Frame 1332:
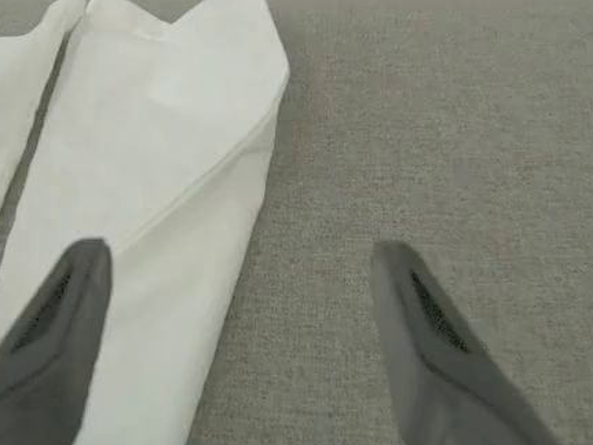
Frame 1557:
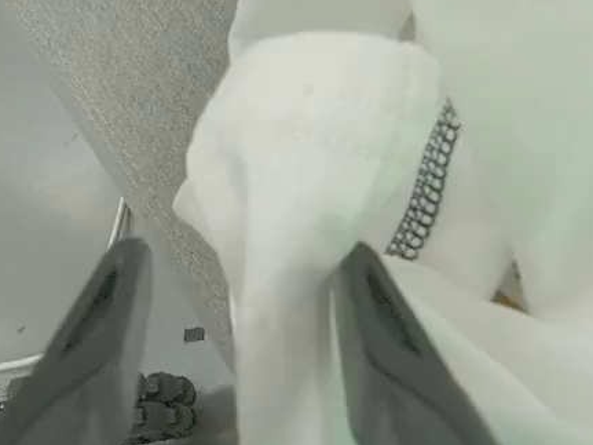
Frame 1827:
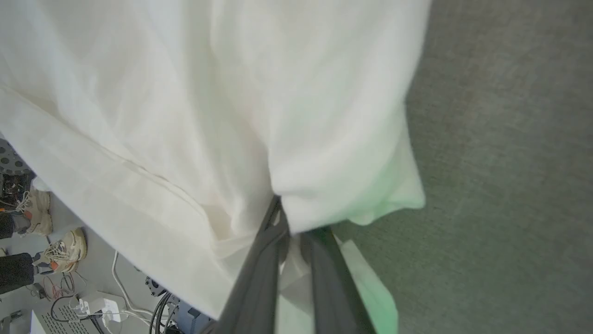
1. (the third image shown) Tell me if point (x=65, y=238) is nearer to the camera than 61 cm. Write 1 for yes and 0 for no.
0
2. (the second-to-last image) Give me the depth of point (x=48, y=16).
Somewhere near 24.0 cm.
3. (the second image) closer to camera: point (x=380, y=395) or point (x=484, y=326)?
Point (x=380, y=395) is nearer the lens.
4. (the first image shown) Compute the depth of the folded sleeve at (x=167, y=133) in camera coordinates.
Looks like 26.8 cm.
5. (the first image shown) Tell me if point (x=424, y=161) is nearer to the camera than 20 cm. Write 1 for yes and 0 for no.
0
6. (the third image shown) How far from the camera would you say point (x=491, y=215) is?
Around 8.0 cm.
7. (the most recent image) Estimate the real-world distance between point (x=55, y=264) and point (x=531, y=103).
Around 140.9 cm, point to point.
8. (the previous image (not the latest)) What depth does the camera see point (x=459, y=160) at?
About 13.8 cm.
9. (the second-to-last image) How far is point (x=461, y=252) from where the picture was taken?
Roughly 14.1 cm from the viewpoint.
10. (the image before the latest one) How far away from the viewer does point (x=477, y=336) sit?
13.0 cm.
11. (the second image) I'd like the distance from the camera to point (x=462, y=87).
About 12.7 cm from the camera.
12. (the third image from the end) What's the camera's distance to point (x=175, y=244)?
It's roughly 22.0 cm from the lens.
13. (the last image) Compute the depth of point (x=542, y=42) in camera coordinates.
That's 6.5 cm.
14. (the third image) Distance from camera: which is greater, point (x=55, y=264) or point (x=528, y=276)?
That's point (x=55, y=264).
